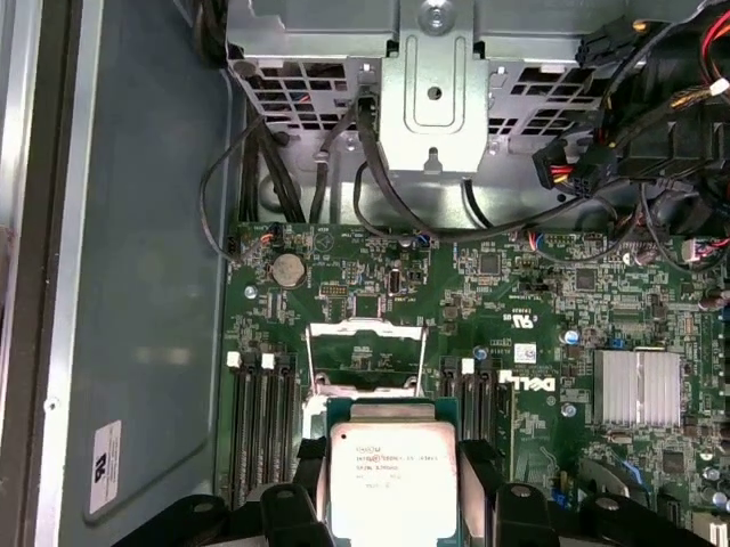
The estimated depth of the cpu at <392, 472> from the camera is 0.147 meters.
A straight line from the spot at <224, 479> to the cpu at <392, 472> would be 0.166 meters long.
Along the camera's viewing axis, the spot at <298, 164> is 0.302 meters out.
Relative to the camera, the spot at <224, 479> sits at a depth of 0.271 meters.
Relative to the camera, the spot at <561, 75> sits at a depth of 0.213 meters.
The z-distance from the camera to the spot at <487, 403> is 0.264 meters.
The depth of the spot at <682, 456> is 0.264 meters.
The spot at <499, 507> appears at a camera distance of 0.100 meters.
